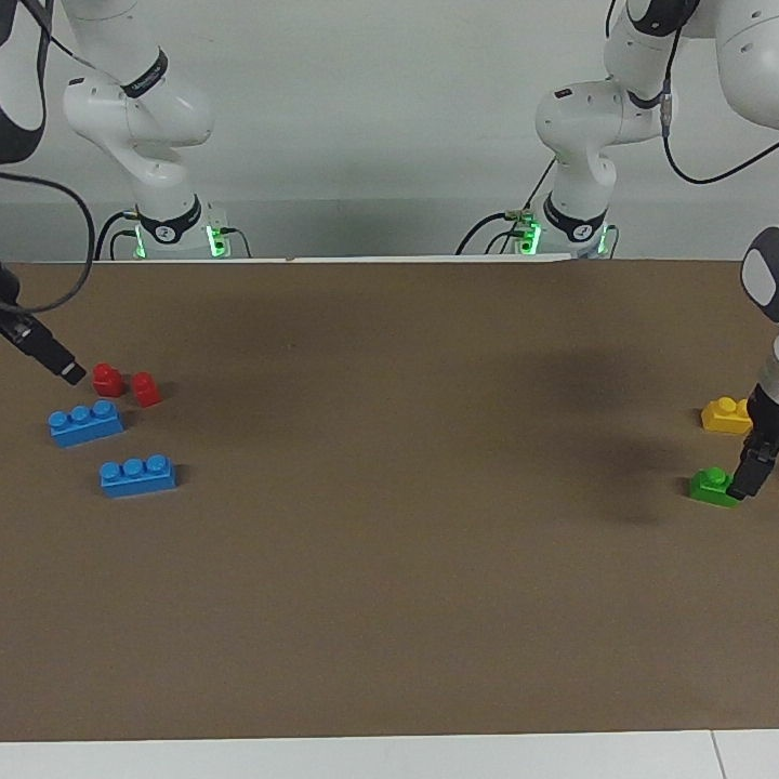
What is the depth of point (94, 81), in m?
1.084
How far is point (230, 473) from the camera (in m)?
0.983
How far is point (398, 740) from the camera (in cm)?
77.7
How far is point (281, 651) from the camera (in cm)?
83.9
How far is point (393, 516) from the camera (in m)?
0.946
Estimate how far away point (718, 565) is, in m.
0.910
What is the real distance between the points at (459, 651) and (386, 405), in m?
0.388
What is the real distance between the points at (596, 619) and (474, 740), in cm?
22.3
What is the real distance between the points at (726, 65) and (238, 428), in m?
0.793
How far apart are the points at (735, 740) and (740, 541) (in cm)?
26.3
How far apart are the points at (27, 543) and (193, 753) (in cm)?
37.0
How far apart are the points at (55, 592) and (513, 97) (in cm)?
149.0
